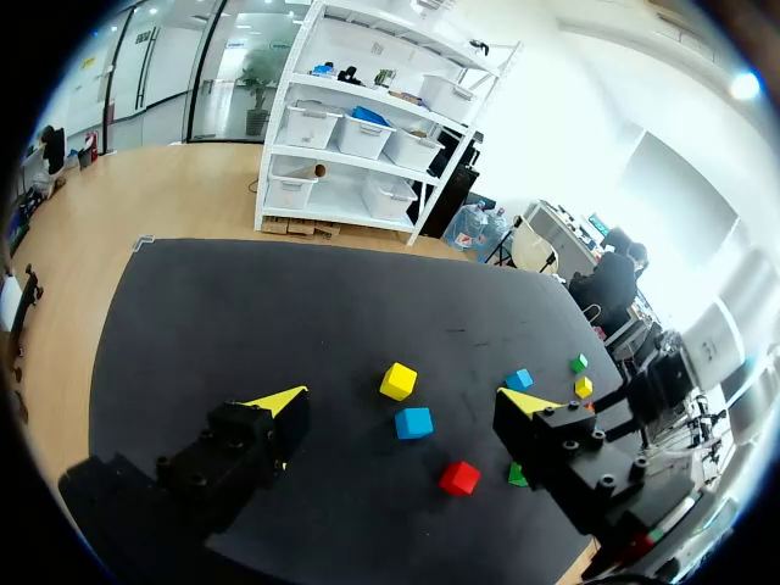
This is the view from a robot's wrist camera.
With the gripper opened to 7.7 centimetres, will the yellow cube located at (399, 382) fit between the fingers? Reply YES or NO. YES.
